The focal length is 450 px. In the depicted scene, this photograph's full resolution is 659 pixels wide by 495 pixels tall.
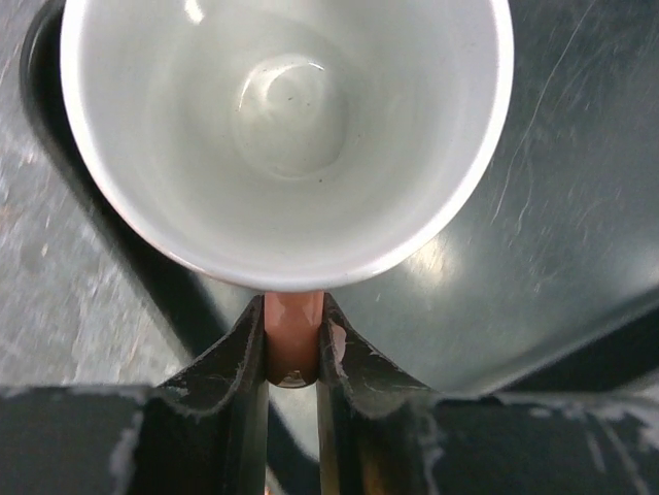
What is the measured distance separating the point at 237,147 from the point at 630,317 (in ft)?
0.630

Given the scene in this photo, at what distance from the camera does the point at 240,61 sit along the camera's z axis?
14.5cm

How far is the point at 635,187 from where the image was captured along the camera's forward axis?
202mm

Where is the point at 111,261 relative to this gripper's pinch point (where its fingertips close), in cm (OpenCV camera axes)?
(-8.1, -1.3, 3.5)

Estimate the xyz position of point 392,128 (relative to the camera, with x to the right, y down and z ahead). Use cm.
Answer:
(1.7, -3.3, 12.7)

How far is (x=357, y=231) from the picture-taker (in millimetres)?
104

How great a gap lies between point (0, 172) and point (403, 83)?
0.539 feet

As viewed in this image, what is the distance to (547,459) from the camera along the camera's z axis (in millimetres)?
32

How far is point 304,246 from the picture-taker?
10.1 cm

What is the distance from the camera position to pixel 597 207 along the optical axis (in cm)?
20.2

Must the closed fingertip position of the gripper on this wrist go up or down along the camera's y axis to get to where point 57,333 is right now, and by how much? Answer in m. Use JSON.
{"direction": "down", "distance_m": 0.019}

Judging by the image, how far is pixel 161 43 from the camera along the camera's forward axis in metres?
0.103

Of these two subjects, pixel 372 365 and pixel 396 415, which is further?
pixel 372 365

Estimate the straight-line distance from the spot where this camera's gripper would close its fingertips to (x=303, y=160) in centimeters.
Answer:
5.6

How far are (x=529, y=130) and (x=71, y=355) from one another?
22.1cm

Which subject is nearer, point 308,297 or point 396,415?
point 396,415

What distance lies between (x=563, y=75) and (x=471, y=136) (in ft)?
0.423

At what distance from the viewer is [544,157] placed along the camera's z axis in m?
0.195

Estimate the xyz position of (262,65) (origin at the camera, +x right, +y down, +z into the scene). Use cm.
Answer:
(-2.4, -6.5, 15.7)

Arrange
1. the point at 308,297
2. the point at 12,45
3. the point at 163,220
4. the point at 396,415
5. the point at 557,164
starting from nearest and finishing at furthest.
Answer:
the point at 396,415 → the point at 163,220 → the point at 308,297 → the point at 12,45 → the point at 557,164

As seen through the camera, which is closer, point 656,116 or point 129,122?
point 129,122

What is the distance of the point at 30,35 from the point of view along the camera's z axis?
143mm

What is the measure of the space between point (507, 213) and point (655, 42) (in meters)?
0.090

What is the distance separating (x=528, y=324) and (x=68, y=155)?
0.669ft

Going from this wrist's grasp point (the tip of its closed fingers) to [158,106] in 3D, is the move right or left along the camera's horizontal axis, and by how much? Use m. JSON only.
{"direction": "left", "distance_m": 0.029}

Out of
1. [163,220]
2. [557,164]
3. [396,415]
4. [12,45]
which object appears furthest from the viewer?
[557,164]

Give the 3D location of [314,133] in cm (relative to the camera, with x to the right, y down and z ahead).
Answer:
(-0.6, -4.2, 16.6)
